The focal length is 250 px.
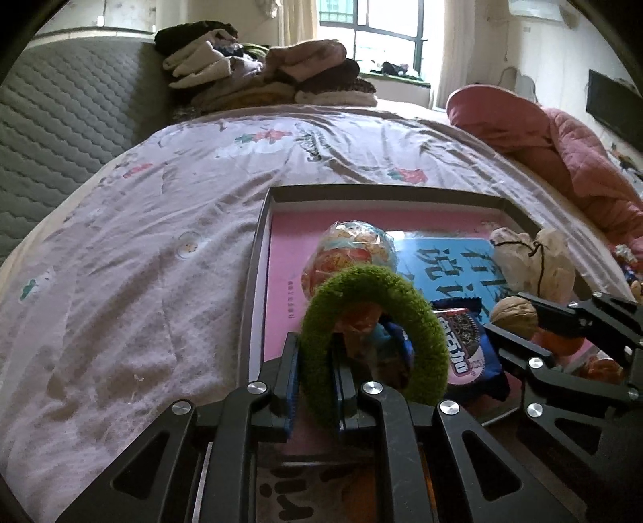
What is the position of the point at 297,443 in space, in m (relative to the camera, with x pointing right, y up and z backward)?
(-0.010, -0.084, -0.104)

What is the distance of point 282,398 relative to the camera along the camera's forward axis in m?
0.074

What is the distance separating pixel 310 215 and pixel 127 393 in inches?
8.55

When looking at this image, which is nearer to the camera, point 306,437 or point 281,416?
point 281,416

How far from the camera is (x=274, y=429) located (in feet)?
0.212

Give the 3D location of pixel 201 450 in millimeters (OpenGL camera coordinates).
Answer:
(-38, -58, -60)

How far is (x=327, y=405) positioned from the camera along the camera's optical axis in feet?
0.328

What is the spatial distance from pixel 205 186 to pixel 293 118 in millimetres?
399

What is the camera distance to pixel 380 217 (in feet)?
0.790

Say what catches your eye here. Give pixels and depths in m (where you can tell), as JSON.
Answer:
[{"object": "bed", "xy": [140, 262], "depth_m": 0.184}, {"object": "shiny snack bag", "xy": [349, 257], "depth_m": 0.129}, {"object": "fuzzy green ring", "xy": [373, 329]}, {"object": "tray", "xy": [257, 281], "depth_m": 0.155}]

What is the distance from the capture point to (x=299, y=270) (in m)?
0.187

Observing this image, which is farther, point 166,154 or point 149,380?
point 166,154

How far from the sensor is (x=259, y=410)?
0.235 ft

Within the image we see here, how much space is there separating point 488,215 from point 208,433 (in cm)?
34.5

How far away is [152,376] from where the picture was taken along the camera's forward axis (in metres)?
0.120

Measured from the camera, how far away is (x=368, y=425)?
66mm

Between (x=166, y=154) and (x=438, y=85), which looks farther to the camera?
(x=438, y=85)

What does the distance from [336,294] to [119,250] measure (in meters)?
0.236
